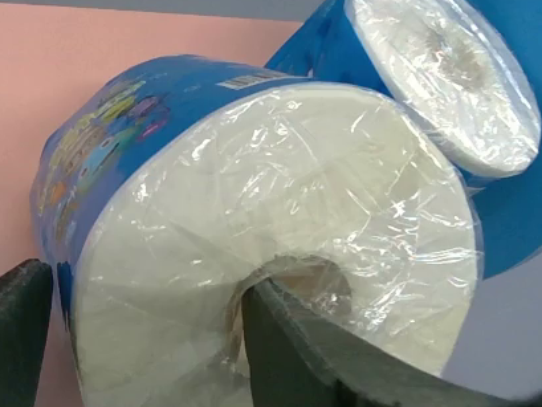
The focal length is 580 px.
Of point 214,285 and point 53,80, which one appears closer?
point 214,285

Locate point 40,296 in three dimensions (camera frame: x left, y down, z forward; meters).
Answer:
(0.054, 0.022, 0.128)

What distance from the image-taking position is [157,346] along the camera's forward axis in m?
0.126

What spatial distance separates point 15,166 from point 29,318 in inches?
5.14

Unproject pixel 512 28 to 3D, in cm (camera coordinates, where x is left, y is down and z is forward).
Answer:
(-11.6, -8.6, 30.8)

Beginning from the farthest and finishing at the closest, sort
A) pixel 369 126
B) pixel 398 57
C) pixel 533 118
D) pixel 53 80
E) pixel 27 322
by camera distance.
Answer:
pixel 533 118
pixel 53 80
pixel 398 57
pixel 369 126
pixel 27 322

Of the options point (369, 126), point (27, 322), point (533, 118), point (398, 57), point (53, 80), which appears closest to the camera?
point (27, 322)

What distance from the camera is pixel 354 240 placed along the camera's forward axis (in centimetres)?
14.1

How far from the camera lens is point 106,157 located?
13.2 centimetres

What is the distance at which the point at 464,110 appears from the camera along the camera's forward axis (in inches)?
9.76

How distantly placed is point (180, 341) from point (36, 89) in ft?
0.571

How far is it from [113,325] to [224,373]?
0.101 ft

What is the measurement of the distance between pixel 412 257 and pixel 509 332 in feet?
2.362

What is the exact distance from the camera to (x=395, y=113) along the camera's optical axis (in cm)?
14.2

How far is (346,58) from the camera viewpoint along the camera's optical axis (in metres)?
0.242

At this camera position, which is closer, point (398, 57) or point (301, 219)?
point (301, 219)

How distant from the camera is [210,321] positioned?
0.428ft

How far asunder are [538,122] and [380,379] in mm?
239

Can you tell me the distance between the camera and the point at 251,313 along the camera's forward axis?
130 millimetres

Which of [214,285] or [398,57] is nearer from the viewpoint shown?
[214,285]

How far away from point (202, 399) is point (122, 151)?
0.061 m

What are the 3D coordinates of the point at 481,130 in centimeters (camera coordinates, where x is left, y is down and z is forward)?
(-8.3, -2.9, 25.0)

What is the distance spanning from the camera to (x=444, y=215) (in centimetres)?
15.2
